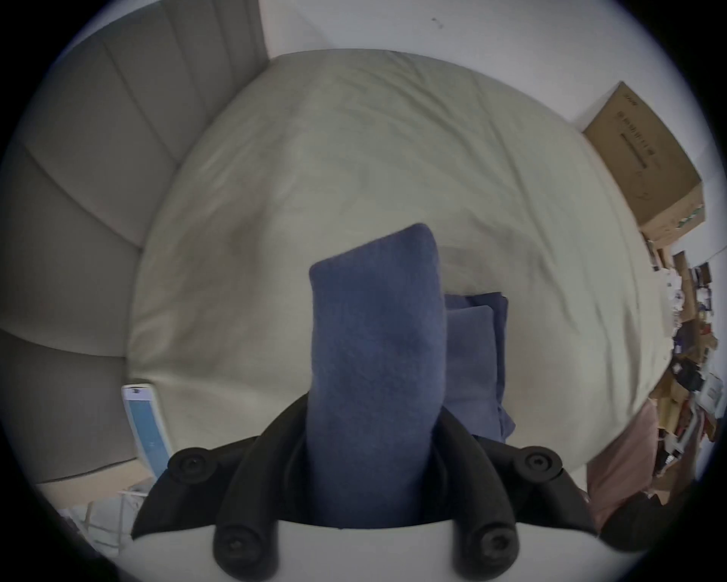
Query: Where along the depth axis is point [251, 398], counting from the camera?
A: 1.6 inches
B: 3.3 inches
C: 6.8 inches
Result: C: 6.8 inches
Query: I'd like the distance from the camera to point [487, 303].
A: 1.7 inches
B: 8.2 inches
C: 3.8 inches
Result: B: 8.2 inches
Query: Find out if point [297, 326] is farther than 19 inches from the camera
A: No
B: Yes
Result: A: No
Query: Distance of point [529, 330] from the lens?
A: 8.0 inches
B: 1.0 inches
C: 2.0 inches
D: 4.0 inches
Result: A: 8.0 inches
